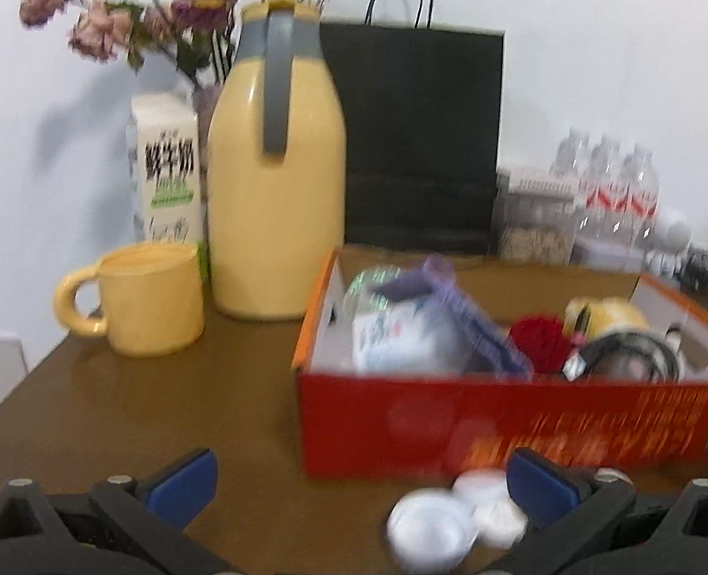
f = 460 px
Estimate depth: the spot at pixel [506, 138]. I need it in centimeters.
Maybe 64.1 cm.
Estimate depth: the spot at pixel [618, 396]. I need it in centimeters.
Maybe 20.4 cm.
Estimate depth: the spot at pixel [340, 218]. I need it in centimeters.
Maybe 45.4 cm.
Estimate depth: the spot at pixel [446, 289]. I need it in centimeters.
Maybe 23.4 cm.
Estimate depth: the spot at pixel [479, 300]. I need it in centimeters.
Maybe 43.0 cm.
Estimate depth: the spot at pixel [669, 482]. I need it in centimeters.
Maybe 21.6 cm.
